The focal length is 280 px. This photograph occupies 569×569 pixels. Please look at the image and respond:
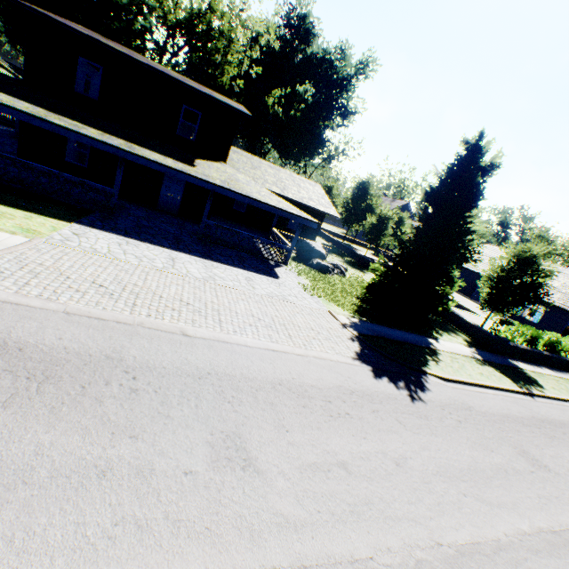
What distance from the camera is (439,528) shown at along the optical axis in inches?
175

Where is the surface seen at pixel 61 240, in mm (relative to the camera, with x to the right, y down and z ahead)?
(-6843, -1352, 8742)

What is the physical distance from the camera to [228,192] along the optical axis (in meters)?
13.6

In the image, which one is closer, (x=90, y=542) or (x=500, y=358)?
(x=90, y=542)

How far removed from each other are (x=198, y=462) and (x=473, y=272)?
4406 centimetres

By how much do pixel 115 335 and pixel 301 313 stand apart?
628cm

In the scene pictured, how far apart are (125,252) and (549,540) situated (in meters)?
12.5

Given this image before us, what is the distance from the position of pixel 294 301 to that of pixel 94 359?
24.7ft

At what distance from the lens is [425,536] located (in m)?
4.23

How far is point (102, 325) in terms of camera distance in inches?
229

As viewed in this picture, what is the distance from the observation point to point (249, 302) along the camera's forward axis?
31.5 ft

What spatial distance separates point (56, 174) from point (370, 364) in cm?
1466

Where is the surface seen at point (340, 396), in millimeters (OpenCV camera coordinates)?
(1316, 2622, 6633)

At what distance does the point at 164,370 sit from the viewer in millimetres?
5340

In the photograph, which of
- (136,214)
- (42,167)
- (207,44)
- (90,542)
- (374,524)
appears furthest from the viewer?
(207,44)

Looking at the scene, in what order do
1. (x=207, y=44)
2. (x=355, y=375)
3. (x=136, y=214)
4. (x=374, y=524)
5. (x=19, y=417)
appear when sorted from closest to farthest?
(x=19, y=417)
(x=374, y=524)
(x=355, y=375)
(x=136, y=214)
(x=207, y=44)

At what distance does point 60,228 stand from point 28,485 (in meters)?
9.01

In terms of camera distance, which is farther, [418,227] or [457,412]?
[418,227]

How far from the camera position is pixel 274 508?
3801 mm

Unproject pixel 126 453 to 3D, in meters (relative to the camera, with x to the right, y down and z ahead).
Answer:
(-2.07, 2.22, 3.73)

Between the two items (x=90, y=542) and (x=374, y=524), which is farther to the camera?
(x=374, y=524)

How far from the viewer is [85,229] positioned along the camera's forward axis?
10.2 m

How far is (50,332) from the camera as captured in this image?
5.15 meters
